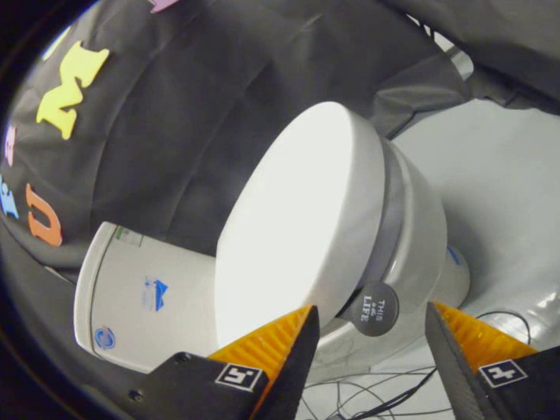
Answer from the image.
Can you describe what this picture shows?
A gripper with black and orange fingers is in front of a white toilet with its lid raised, with black cloth and colourful letters behind it.

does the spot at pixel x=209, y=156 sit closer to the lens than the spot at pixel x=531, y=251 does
Nope.

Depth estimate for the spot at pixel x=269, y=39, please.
~71.8 centimeters.

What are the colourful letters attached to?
The black cloth

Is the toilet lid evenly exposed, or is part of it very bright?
Part of the lid is very bright and looks washed out to plain white.

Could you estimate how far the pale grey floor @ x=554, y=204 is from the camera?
~30.1 centimeters.

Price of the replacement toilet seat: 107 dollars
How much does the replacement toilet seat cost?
The replacement toilet seat costs 107 dollars.

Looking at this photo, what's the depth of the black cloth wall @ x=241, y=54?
~74.2 centimeters.

